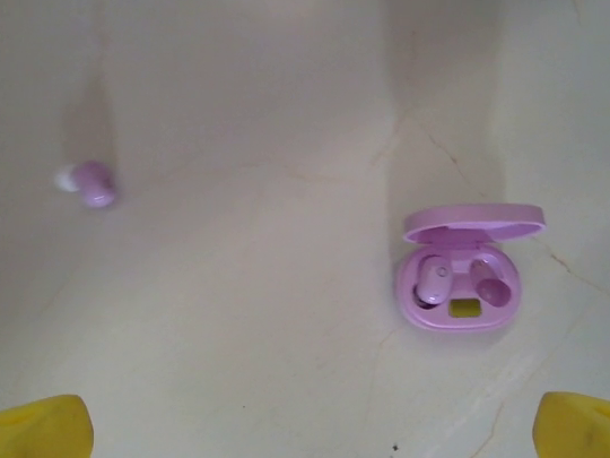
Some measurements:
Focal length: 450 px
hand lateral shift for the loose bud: left 10 cm
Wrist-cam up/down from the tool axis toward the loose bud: up
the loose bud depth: 20 cm
